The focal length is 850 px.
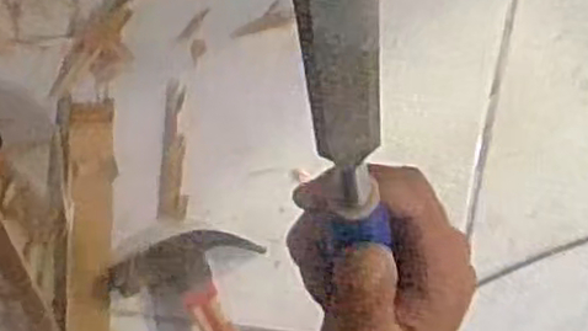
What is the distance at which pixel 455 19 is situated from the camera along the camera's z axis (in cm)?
61.2

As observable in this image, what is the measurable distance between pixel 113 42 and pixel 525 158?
0.987 ft

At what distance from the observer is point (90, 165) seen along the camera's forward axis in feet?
1.90

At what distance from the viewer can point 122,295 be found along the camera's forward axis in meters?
0.59

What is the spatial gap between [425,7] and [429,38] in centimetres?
2.2

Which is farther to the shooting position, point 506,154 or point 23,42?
point 506,154

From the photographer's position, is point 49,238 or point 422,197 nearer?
point 422,197

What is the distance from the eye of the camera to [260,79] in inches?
23.06

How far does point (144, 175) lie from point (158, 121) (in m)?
0.04

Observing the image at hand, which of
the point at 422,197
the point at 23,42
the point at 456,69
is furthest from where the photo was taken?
the point at 456,69

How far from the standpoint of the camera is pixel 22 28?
1.832 feet

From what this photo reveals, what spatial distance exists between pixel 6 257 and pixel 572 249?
1.307 ft

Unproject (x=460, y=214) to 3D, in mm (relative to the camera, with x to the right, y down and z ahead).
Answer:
(115, 35, 624)

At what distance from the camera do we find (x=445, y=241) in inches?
13.55

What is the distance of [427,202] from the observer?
339mm

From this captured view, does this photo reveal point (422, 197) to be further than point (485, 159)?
No

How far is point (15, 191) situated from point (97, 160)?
6.1cm

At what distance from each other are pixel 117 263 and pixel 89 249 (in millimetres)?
23

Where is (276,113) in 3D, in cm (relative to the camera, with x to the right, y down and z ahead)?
(-1.4, -3.6, 58.8)

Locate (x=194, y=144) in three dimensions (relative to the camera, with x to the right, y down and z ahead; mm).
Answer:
(-70, -15, 587)

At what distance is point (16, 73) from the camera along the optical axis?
56.1cm

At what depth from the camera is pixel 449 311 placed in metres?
0.35

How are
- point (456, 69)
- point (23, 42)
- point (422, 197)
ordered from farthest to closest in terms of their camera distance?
point (456, 69) > point (23, 42) > point (422, 197)
